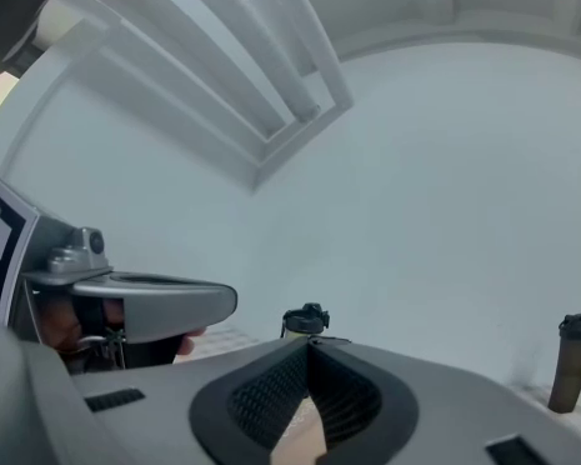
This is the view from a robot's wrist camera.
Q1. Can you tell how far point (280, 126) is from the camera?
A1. 40.6 in.

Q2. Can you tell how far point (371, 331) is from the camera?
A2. 19.3 in.

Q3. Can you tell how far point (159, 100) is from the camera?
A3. 23.7 in.

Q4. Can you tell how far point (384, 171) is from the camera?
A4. 24.3 in.

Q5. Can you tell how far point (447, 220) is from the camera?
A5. 18.0 in.

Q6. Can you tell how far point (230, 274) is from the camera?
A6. 32.8 in.

